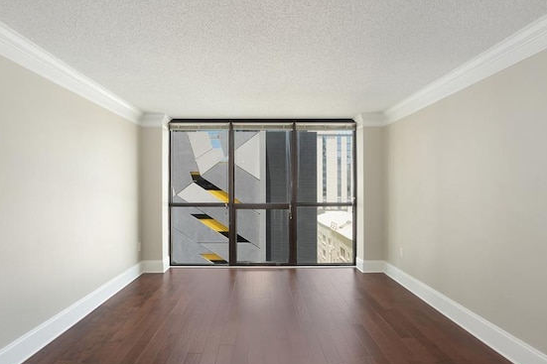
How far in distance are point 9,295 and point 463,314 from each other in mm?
3932

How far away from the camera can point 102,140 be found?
12.8 feet

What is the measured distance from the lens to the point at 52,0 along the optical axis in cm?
196

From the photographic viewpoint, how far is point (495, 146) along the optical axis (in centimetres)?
290

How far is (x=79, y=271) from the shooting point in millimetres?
3393

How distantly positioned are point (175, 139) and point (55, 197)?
9.15 ft

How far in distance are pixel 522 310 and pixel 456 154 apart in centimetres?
153

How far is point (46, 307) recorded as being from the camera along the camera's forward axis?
2.84 meters

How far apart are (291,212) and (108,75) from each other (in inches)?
136

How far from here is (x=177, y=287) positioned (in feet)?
14.6

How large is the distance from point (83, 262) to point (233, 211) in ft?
8.32

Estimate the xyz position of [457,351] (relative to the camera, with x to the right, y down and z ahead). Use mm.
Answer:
(1500, 1390, 2789)

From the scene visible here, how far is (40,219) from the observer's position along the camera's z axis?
277 cm

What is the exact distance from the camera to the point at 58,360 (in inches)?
100

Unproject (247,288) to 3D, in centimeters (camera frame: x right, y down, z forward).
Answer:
(-35, 141, 442)

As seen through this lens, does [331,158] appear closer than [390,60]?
No

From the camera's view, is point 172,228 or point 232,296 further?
point 172,228

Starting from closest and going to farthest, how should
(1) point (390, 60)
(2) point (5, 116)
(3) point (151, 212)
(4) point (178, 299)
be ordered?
(2) point (5, 116) → (1) point (390, 60) → (4) point (178, 299) → (3) point (151, 212)

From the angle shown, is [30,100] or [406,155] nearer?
[30,100]

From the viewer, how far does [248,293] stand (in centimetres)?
422

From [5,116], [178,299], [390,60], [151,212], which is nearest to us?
[5,116]

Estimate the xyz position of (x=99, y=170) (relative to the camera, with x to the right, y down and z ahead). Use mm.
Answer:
(-2023, -139, 3804)

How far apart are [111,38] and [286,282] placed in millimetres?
3638
